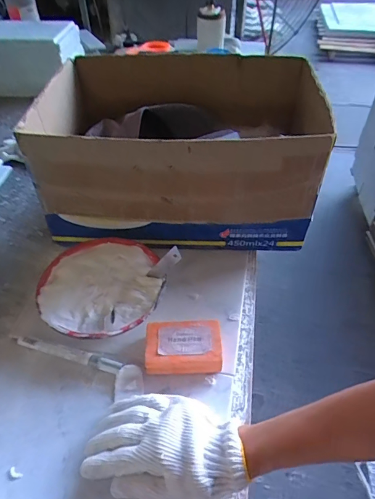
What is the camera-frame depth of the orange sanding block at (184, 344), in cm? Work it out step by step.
Edges: (145, 347), (222, 347)
Physical size across the view: about 9.6 cm
Size in pixels = 222 - 145 = 77 px
Focal length: about 380 px
Depth = focal length * physical size / size in pixels = 380 * 9.6 / 77 = 47.4 cm
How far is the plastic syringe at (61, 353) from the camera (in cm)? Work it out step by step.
Edges: (13, 337), (120, 370)
Physical size across the view: about 14.2 cm
Size in pixels = sqrt((120 - 13)^2 + (370 - 337)^2) = 112 px
Depth = focal length * physical size / size in pixels = 380 * 14.2 / 112 = 48.2 cm
